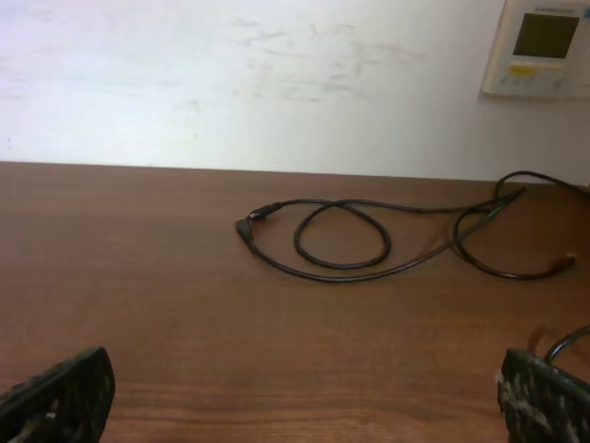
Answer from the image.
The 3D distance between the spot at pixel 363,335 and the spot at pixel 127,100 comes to 45.3 cm.
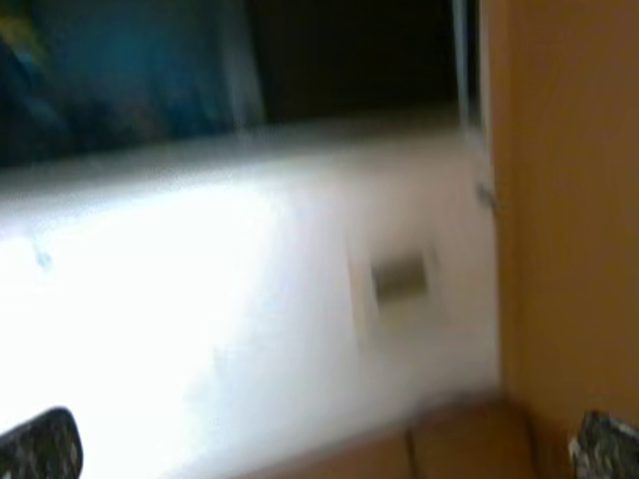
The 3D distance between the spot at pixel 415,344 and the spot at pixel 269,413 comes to 22.8 cm.
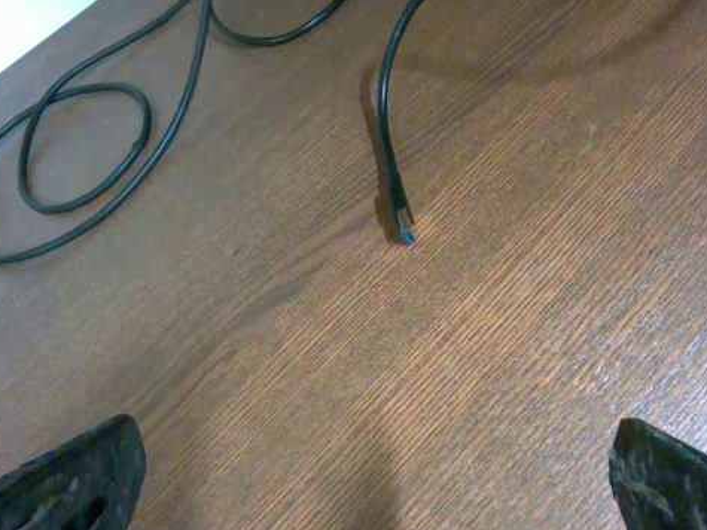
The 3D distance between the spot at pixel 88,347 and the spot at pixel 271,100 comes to 18.9 cm.
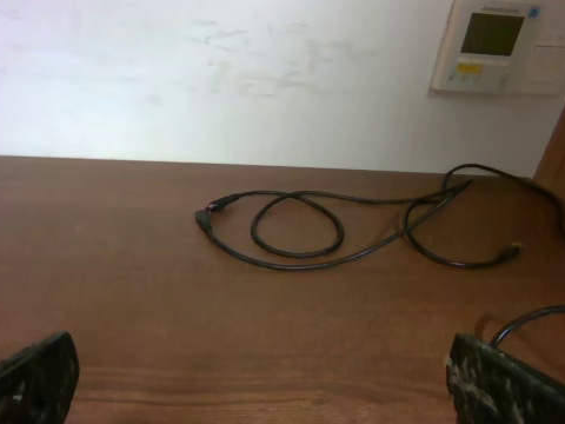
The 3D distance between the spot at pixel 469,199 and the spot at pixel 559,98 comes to 23.6 cm.
